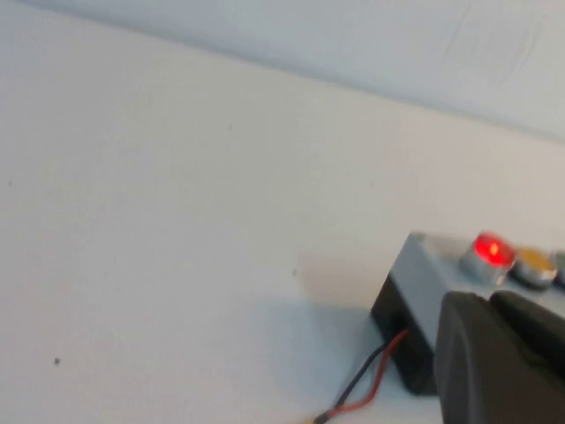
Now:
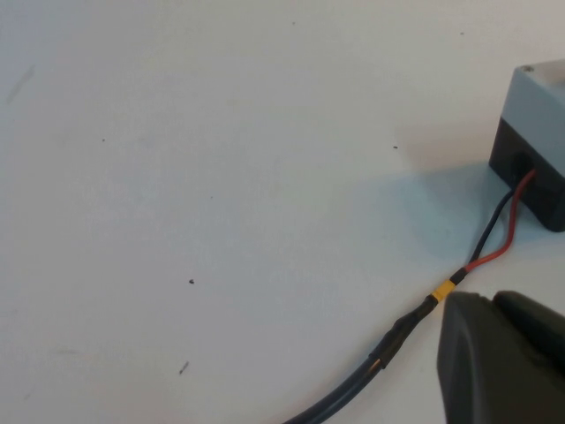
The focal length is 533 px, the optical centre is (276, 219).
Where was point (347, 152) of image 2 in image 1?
[247, 264]
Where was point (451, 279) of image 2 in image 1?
[316, 420]
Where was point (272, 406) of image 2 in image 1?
out of view
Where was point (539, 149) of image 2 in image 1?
[416, 314]
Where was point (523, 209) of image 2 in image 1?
[391, 366]
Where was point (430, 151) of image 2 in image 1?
[322, 285]
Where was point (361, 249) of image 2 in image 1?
[236, 367]
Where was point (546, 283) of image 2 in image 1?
out of view
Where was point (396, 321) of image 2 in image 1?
out of view
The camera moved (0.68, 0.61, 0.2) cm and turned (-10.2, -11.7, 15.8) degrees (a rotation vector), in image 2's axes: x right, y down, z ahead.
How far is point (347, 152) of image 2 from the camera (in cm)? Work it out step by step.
Same point in image 1: (247, 264)
Lens distortion: small
With the camera's turn undone = (247, 264) rotated by (10.2, 11.7, -15.8) degrees = (356, 161)
Shift in x = 356 - 347 = 9 px, too small to triangulate
Estimated depth ≈ 36.2 cm
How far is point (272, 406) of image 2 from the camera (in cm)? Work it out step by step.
Same point in image 1: out of view, so can't triangulate
Estimated depth ≈ 23.3 cm
